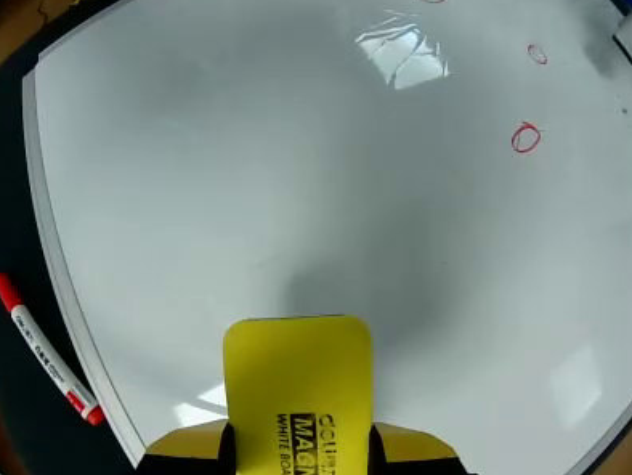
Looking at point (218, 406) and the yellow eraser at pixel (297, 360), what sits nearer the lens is the yellow eraser at pixel (297, 360).
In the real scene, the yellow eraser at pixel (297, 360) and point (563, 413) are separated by 9 in, point to point.
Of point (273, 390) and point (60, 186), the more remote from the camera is point (60, 186).
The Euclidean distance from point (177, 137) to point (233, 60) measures 3 in.
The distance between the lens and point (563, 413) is 7 in.
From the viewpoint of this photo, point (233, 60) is 9 in away.
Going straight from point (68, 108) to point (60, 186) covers 3 in.
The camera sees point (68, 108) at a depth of 8 in.
